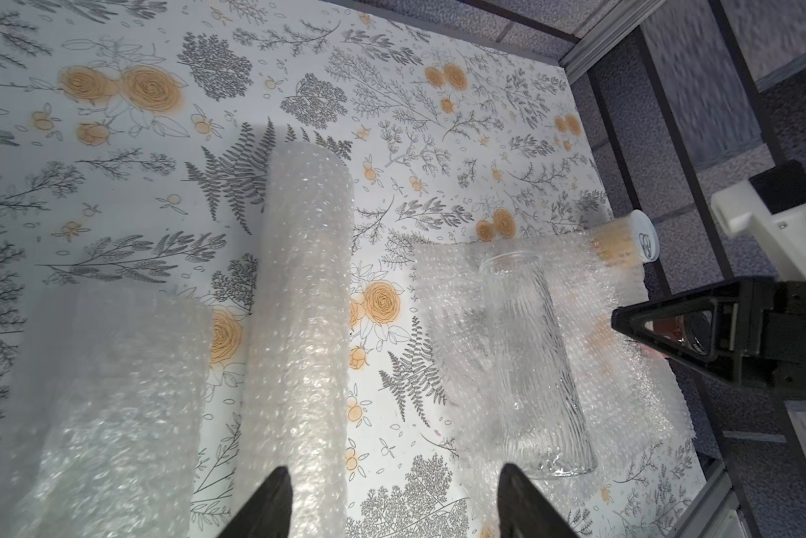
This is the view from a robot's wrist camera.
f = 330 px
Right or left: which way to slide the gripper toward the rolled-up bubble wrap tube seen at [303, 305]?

Left

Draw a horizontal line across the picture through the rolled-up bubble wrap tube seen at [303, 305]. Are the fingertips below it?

Yes

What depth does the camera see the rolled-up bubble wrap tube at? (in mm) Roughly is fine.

~222 millimeters

